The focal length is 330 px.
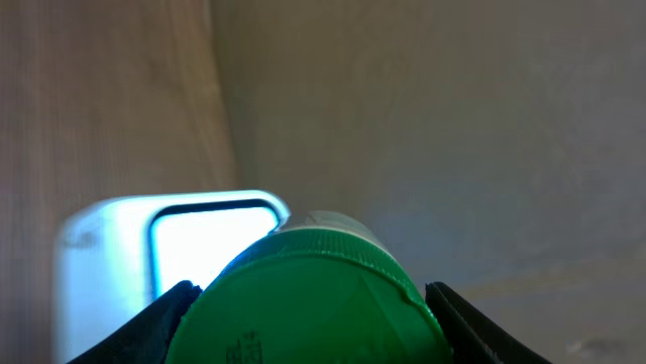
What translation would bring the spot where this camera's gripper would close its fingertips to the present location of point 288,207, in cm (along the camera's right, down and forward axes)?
(-3.0, -0.9, 21.7)

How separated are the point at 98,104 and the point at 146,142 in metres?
0.04

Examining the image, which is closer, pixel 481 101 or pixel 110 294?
pixel 110 294

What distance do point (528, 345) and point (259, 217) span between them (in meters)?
0.17

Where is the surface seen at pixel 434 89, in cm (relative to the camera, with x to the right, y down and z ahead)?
(7.9, -6.3, 22.6)

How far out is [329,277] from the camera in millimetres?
68

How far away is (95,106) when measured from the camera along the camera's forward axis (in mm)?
250

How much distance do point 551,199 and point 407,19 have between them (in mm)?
162

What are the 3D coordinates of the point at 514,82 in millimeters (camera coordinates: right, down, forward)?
(115, -58, 193)

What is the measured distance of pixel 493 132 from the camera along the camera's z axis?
19.8 cm

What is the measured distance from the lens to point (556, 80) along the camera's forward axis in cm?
18.0

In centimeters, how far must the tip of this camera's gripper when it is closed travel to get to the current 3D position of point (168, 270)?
11.9

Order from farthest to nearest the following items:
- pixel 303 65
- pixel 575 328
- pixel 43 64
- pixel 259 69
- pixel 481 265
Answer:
pixel 259 69 > pixel 303 65 > pixel 43 64 > pixel 481 265 > pixel 575 328

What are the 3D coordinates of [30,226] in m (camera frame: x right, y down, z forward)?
(-0.173, 0.028, 0.194)

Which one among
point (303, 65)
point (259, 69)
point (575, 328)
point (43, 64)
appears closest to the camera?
point (575, 328)

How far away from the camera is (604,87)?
6.55 inches

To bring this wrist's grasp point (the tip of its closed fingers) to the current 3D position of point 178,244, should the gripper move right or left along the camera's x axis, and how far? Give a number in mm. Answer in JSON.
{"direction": "left", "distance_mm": 81}

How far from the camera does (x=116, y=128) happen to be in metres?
0.26

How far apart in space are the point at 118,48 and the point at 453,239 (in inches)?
12.35

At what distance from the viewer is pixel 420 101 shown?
23.2cm

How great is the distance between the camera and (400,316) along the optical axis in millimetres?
69

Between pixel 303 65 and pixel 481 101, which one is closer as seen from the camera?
pixel 481 101

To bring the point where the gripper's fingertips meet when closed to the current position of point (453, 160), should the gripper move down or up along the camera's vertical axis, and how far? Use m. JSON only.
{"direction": "up", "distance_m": 0.048}

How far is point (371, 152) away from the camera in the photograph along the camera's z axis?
0.834 feet

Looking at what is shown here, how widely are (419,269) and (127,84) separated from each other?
0.28 metres

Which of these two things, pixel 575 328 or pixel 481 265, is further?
pixel 481 265
